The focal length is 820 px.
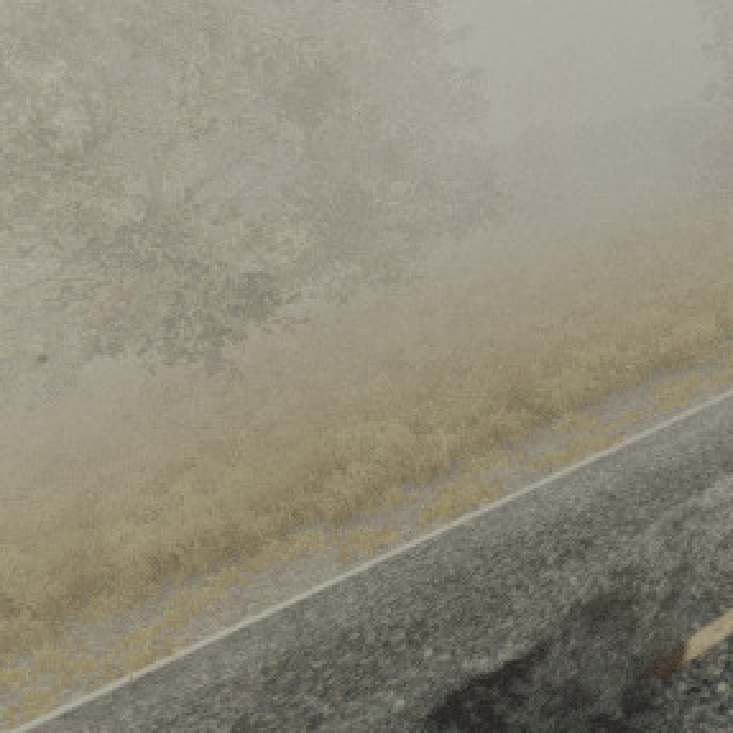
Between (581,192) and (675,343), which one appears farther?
(581,192)

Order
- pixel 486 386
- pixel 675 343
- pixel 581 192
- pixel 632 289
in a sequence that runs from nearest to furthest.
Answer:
pixel 675 343 → pixel 486 386 → pixel 632 289 → pixel 581 192

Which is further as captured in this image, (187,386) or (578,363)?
(187,386)

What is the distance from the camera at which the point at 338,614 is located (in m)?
7.56

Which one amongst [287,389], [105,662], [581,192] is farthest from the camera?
[581,192]

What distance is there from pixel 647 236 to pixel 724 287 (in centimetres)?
1220

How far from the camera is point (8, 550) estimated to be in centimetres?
1154

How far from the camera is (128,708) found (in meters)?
7.28

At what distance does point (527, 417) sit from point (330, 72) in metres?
9.96

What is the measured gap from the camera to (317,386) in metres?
17.4

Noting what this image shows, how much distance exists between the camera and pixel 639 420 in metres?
10.4

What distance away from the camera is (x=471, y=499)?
931 centimetres

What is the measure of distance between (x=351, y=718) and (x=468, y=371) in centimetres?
1022

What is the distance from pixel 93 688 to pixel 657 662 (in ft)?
15.8

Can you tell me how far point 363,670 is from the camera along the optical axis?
21.3 feet

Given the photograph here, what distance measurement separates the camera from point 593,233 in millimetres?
32554

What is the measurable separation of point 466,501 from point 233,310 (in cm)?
858

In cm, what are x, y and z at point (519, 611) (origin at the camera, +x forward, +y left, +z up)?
(645, -121, -180)

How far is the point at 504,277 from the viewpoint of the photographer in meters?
25.3

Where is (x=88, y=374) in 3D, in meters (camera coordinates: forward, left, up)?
(29.96, 8.82, 0.07)

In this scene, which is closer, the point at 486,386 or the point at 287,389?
the point at 486,386

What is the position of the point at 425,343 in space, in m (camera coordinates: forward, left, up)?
(17.98, -1.38, 0.57)

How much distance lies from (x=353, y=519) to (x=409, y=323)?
1253cm
